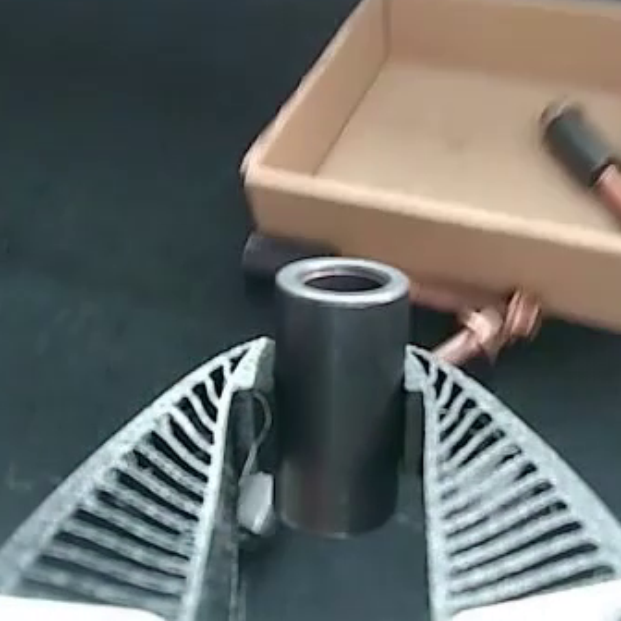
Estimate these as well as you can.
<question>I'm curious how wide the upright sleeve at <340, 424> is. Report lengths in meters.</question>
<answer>0.018</answer>
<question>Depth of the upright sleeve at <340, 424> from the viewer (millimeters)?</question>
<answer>119</answer>
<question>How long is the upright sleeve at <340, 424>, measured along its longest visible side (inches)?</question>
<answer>1.6</answer>
